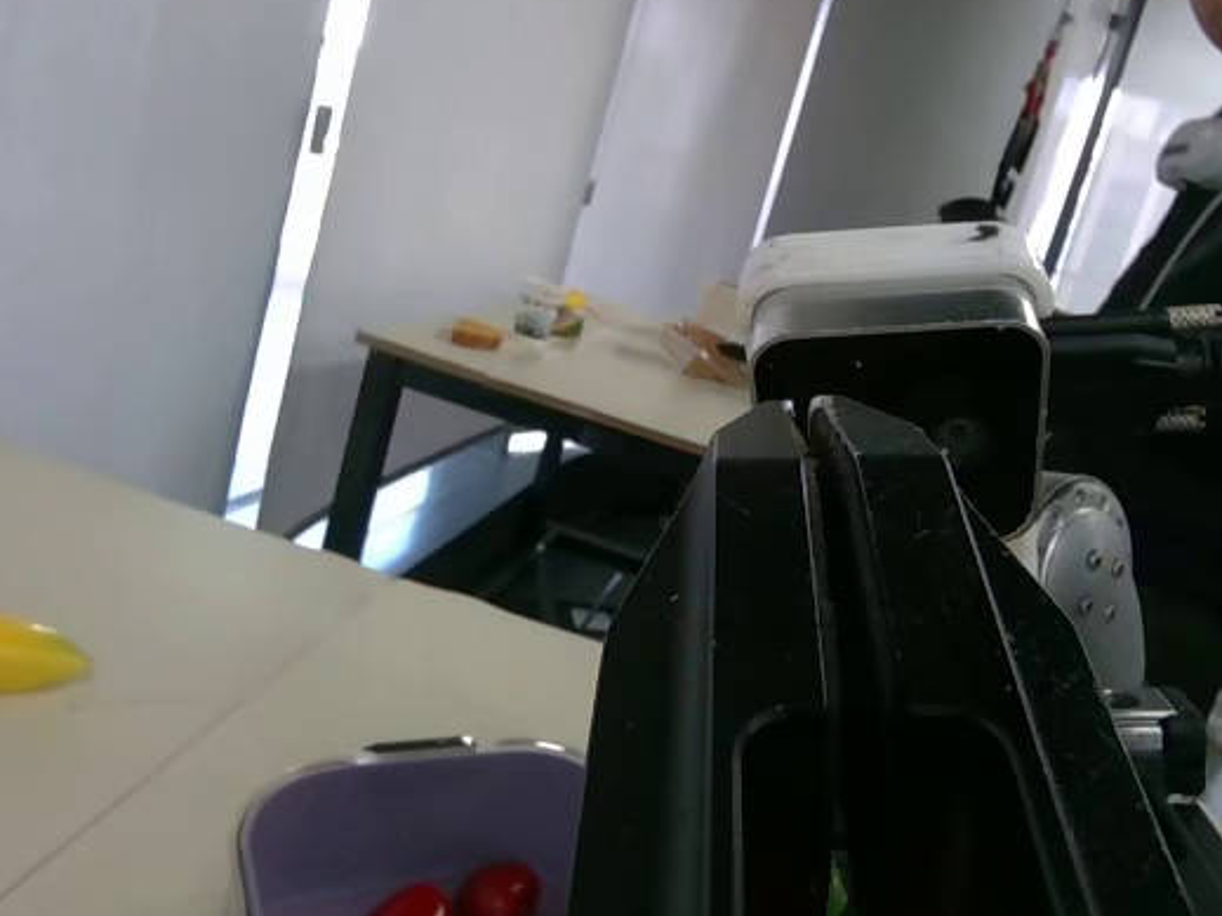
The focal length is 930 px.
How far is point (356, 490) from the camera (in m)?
1.301
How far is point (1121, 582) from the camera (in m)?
0.252
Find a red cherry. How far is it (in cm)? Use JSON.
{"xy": [505, 891], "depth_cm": 34.7}
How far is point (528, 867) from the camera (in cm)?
36.9
